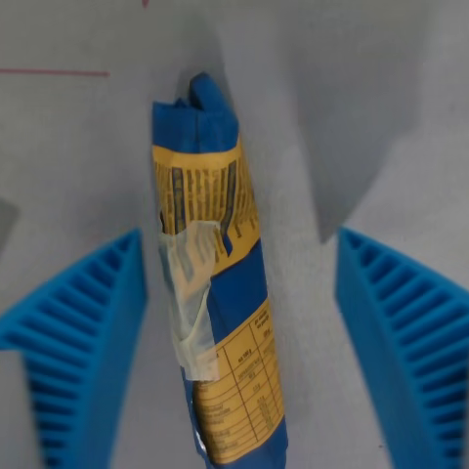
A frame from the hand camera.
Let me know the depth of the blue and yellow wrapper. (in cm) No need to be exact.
17 centimeters
